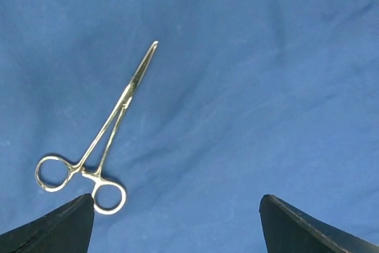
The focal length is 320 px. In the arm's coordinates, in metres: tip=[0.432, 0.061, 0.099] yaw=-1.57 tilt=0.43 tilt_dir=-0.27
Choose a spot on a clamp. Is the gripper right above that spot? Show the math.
Clamp: at (97, 140)
Spot straight below the gripper: (163, 139)
Error right in the image ≈ -0.045 m
Error up in the image ≈ 0.002 m
Image right, in the arm's axes = (cos(yaw), sin(yaw)) = (cos(-1.57), sin(-1.57)) = (0.001, -1.000)
Image up, in the arm's axes = (-sin(yaw), cos(yaw)) = (1.000, 0.001)
Move = error right × image right + error up × image up = -0.045 × (0.001, -1.000) + 0.002 × (1.000, 0.001) = (0.002, 0.045) m
Goal = tip + move = (0.432, 0.061) + (0.002, 0.045) = (0.434, 0.106) m
Length of the move = √(0.002² + 0.045²) = 0.045 m
Lined up (within 0.02 m)? 0.045 ≥ 0.02, so no
